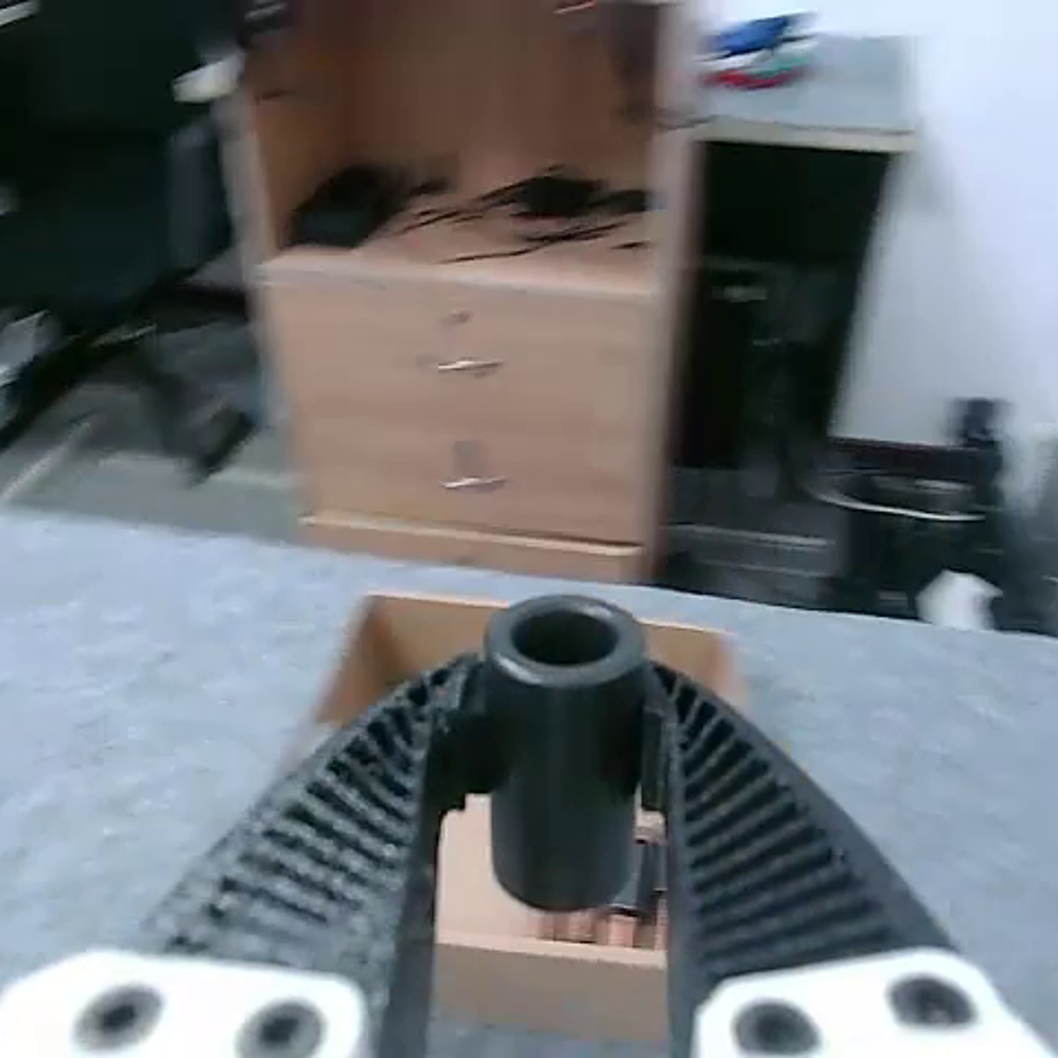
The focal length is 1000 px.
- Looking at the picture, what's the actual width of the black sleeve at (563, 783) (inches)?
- Maybe 0.7 in.
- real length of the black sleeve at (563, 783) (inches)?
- About 1.7 in, I think.
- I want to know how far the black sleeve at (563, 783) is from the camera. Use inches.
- Looks like 4.9 in.
